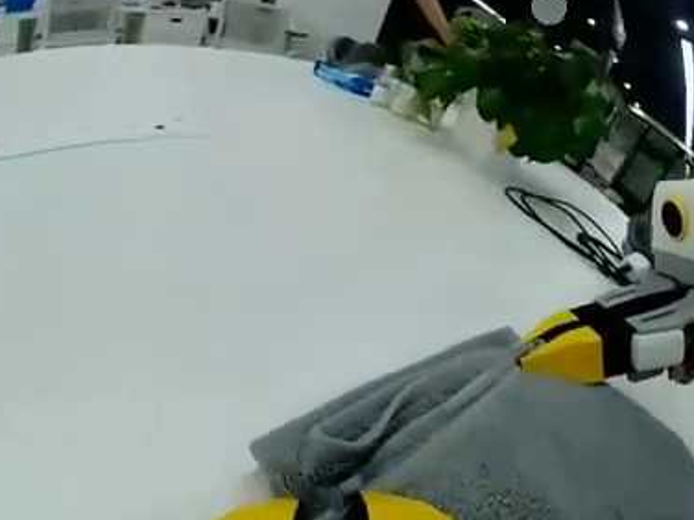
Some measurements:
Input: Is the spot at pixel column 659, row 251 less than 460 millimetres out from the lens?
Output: Yep
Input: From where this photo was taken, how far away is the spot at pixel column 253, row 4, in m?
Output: Approximately 2.185 metres
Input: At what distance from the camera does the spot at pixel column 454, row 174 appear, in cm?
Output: Approximately 52.4 centimetres
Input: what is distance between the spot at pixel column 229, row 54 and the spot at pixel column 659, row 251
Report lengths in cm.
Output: Approximately 88.2 centimetres
